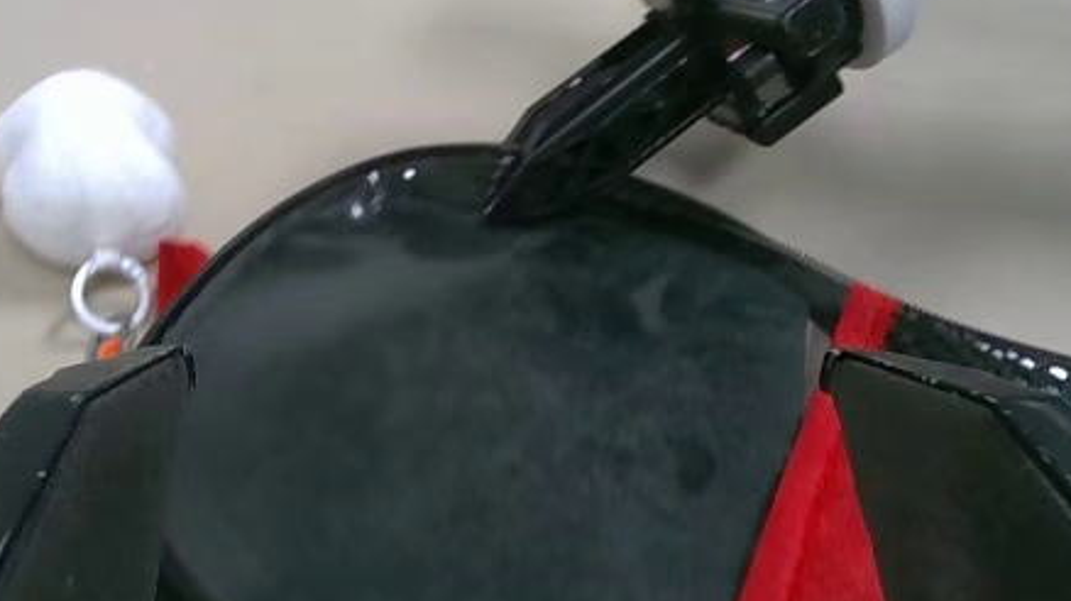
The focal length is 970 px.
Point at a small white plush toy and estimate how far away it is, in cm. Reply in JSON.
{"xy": [81, 147], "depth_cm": 26.6}
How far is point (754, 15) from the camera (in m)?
0.239
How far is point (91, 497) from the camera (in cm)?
7.4
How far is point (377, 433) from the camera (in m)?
0.233
